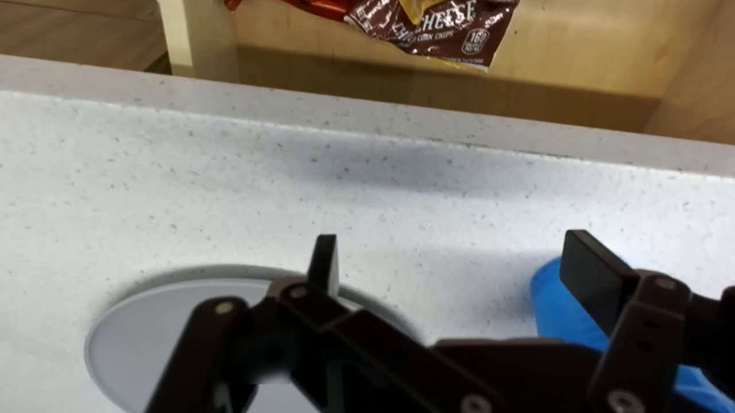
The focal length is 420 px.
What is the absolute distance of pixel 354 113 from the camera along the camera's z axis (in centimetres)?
19.9

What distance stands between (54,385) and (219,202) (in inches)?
11.50

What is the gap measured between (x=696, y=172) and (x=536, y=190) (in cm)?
7.1

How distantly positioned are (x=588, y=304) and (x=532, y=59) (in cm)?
22.6

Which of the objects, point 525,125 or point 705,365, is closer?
point 705,365

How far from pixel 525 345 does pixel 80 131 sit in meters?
0.214

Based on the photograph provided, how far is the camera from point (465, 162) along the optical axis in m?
0.199

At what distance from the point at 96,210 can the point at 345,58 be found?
7.73 inches

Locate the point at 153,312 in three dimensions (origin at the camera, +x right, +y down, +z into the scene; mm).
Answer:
(-146, 71, 283)

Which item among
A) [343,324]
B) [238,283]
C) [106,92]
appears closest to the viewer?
[343,324]

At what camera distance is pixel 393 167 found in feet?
0.664

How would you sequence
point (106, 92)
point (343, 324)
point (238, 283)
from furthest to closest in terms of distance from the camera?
point (238, 283) → point (106, 92) → point (343, 324)

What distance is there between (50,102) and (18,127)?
2.7 cm

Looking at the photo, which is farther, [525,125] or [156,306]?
[156,306]

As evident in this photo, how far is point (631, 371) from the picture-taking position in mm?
78

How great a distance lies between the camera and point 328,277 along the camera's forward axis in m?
0.128

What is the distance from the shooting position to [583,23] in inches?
11.66

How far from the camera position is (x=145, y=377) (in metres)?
0.334

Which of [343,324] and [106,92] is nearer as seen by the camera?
[343,324]

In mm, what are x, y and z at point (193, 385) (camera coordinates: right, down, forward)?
(-35, 36, 83)

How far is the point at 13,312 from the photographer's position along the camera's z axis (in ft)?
0.995

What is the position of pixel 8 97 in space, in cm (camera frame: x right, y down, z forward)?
(-16.5, -5.0, 19.3)

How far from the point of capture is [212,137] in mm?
199
